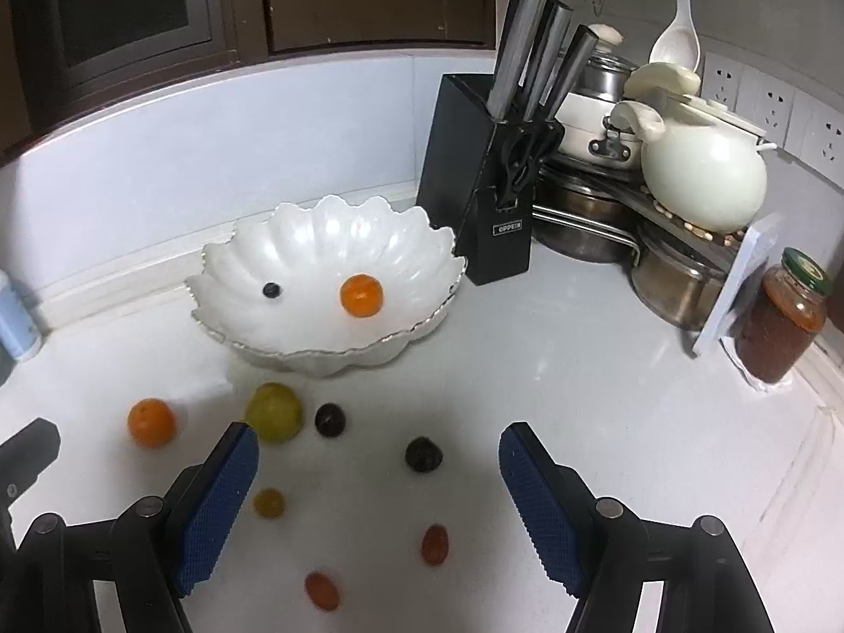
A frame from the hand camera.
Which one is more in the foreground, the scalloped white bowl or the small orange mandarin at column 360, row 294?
the small orange mandarin
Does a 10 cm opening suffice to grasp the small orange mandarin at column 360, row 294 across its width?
yep
